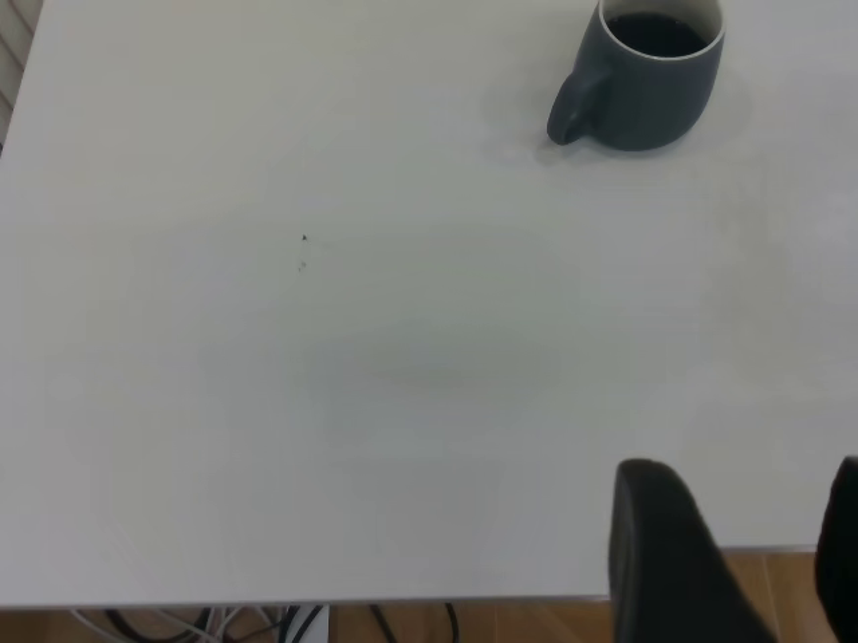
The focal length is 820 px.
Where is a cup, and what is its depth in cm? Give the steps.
Position in the image: (646, 87)
Edges: (569, 75), (716, 75)
Span in the image = 716 - 569 = 147 px
True span ≈ 9.3 cm
Distance = focal length · true span / span in the image = 820 · 9.3 / 147 = 51.9 cm
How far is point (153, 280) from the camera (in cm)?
54.4
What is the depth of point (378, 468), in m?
0.487
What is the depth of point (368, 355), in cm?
51.9
